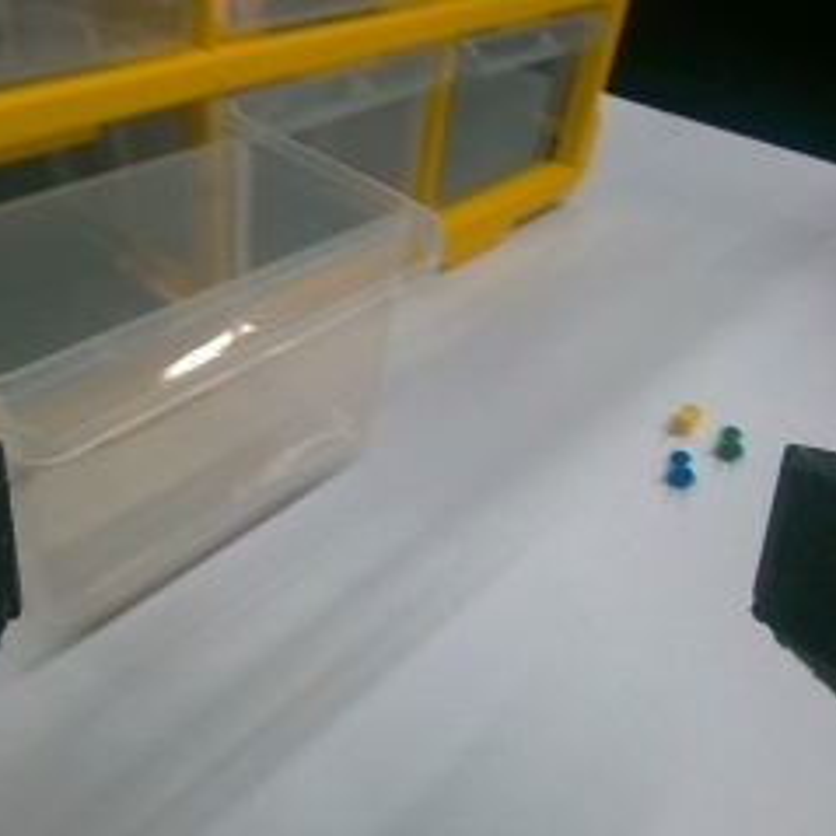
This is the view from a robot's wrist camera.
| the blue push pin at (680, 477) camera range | 26.1 cm. |
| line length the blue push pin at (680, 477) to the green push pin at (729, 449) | 2.7 cm. |
